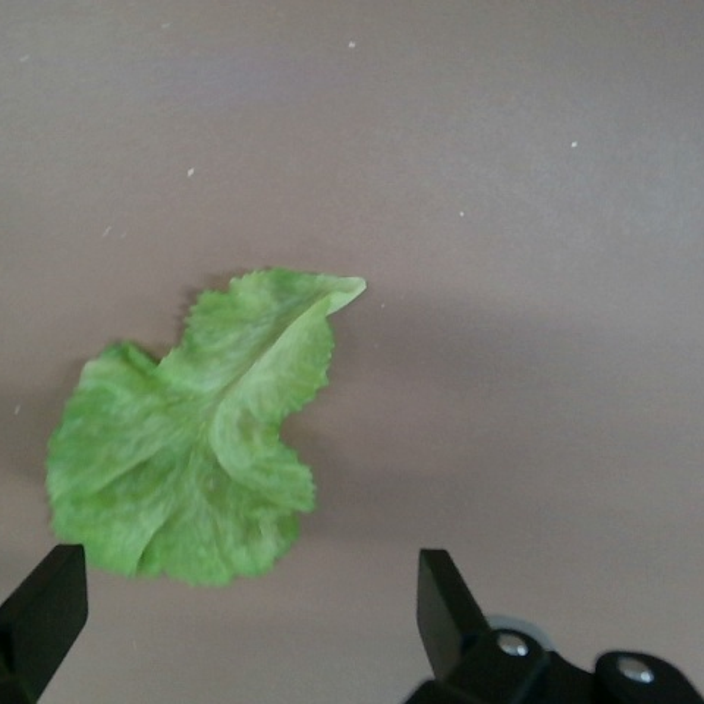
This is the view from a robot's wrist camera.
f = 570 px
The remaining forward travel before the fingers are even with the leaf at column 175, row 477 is 85 millimeters.
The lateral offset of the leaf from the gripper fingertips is 41 millimeters left.
